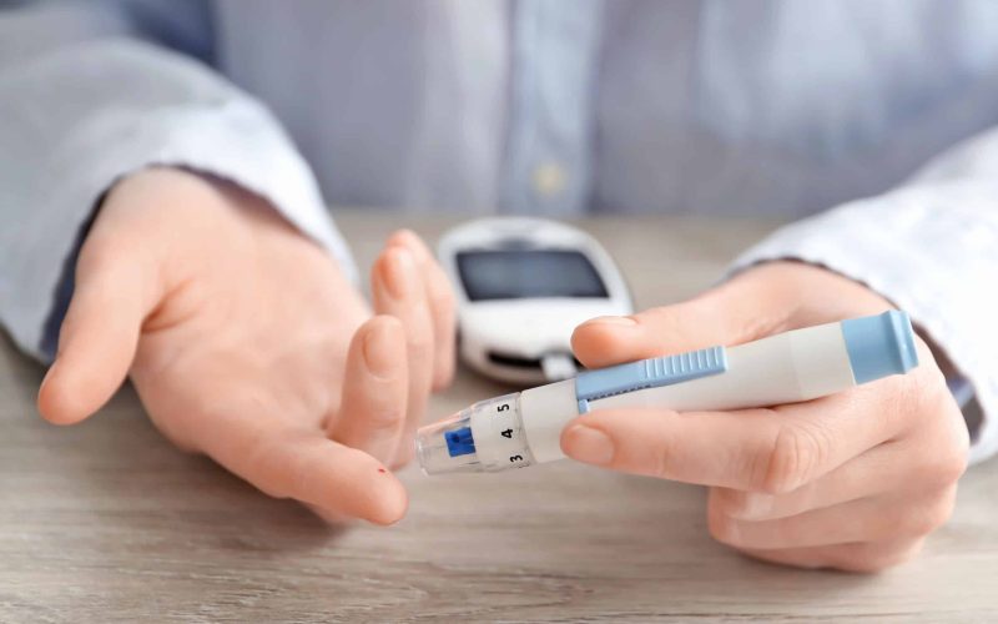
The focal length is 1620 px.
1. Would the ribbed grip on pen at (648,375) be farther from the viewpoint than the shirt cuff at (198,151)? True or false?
False
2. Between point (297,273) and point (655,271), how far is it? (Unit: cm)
13.2 cm
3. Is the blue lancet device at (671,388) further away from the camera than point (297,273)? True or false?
False
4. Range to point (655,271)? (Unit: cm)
54.3 cm
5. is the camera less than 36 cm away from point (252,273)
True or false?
False
